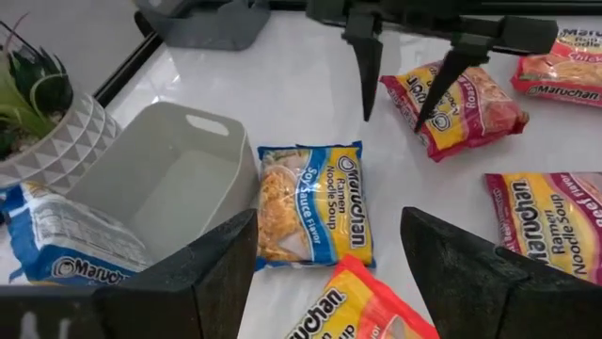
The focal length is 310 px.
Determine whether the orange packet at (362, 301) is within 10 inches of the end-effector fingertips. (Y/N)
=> Y.
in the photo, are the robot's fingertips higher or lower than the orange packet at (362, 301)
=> Higher.
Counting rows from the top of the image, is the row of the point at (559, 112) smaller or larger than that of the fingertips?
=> Smaller.
